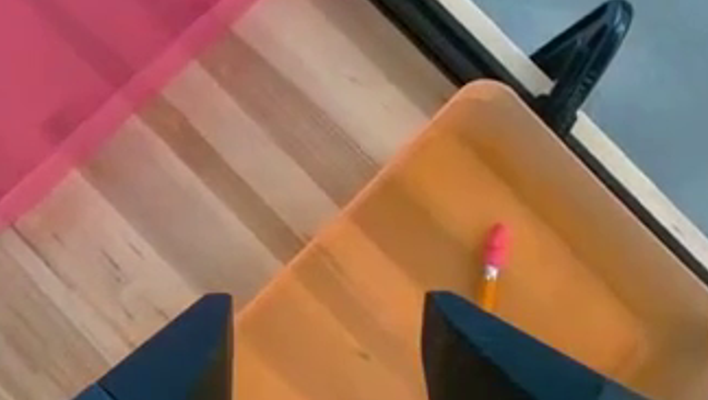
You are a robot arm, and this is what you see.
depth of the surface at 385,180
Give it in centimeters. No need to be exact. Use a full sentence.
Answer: In camera coordinates, the surface at 385,180 has a depth of 40 centimeters.
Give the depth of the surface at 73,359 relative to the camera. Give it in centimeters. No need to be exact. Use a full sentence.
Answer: In this image, the depth of the surface at 73,359 is roughly 36 centimeters.
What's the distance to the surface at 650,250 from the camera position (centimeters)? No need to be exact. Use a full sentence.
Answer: Along the camera's viewing axis, the surface at 650,250 is 36 centimeters out.
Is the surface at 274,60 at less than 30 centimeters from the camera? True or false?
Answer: false
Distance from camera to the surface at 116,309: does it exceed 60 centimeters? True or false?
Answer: false
